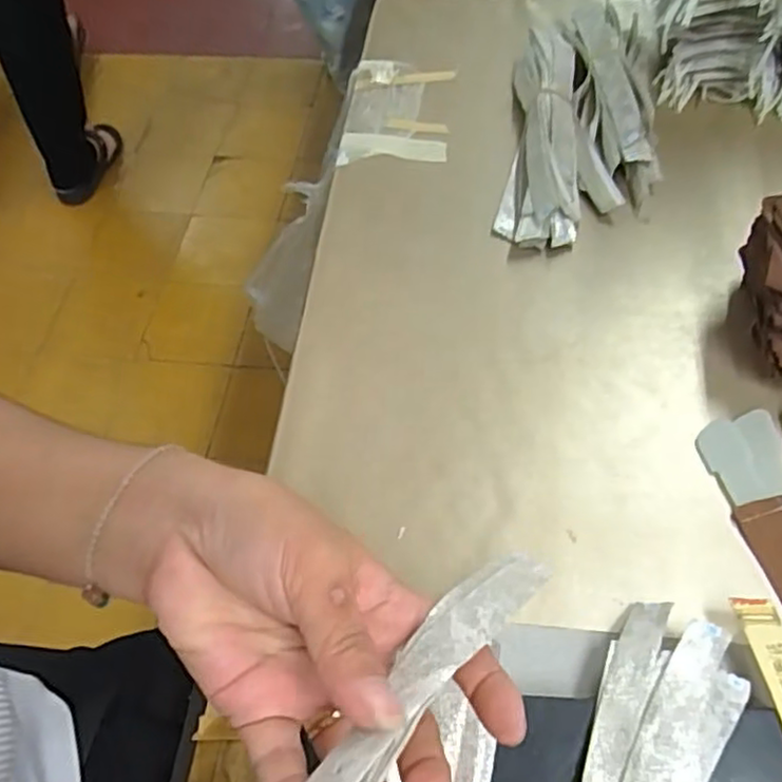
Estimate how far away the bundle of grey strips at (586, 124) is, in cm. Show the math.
Edges: (600, 0), (568, 248)
Real size ≈ 19.3 cm
Size in the image = √((600 - 568)² + (248 - 0)²) = 250 px
Focal length ≈ 710 px
Distance = focal length · real size / size in the image = 710 · 19.3 / 250 = 54.8 cm
